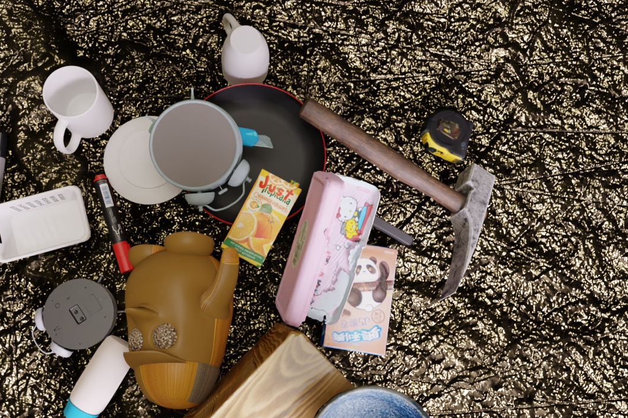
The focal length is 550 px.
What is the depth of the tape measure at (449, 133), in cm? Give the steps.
Edge pixels: (422, 130), (467, 150)
True span across the view ≈ 7.4 cm
Apparent span = sqrt((467 - 422)^2 + (150 - 130)^2) = 49 px
Depth = focal length * true span / apparent span = 550 * 7.4 / 49 = 83.1 cm
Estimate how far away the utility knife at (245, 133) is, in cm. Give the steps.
Edge pixels: (151, 124), (271, 142)
True span across the view ≈ 16.8 cm
Apparent span = sqrt((271 - 151)^2 + (142 - 124)^2) = 121 px
Depth = focal length * true span / apparent span = 550 * 16.8 / 121 = 76.4 cm
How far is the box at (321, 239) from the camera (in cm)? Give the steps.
Edge pixels: (343, 175), (297, 326)
True span across the view ≈ 20.8 cm
Apparent span = sqrt((343 - 297)^2 + (326 - 175)^2) = 158 px
Depth = focal length * true span / apparent span = 550 * 20.8 / 158 = 72.4 cm
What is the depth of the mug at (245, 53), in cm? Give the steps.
Edge pixels: (229, 13), (229, 84)
True span across the view ≈ 10.4 cm
Apparent span = 84 - 13 = 71 px
Depth = focal length * true span / apparent span = 550 * 10.4 / 71 = 80.6 cm
